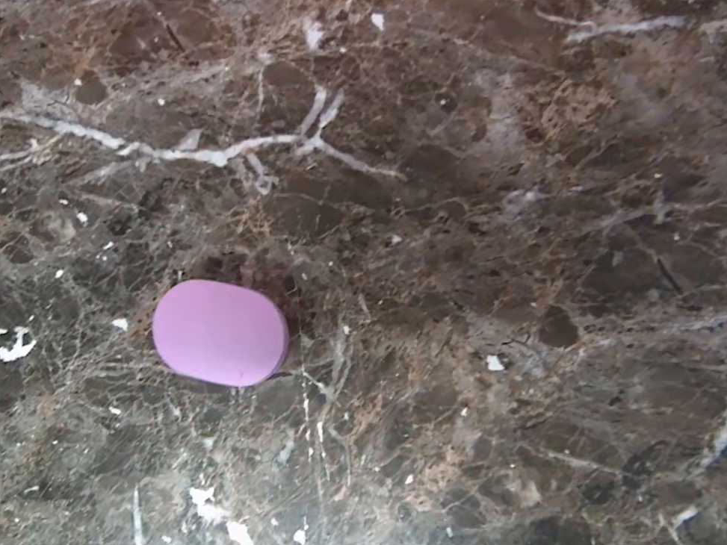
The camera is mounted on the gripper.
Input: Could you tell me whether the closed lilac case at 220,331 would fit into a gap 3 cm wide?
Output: no
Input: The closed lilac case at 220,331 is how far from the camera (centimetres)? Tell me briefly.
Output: The closed lilac case at 220,331 is at a depth of 21.5 cm.
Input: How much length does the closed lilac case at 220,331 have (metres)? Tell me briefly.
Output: The maximum extent of the closed lilac case at 220,331 is roughly 0.061 m.
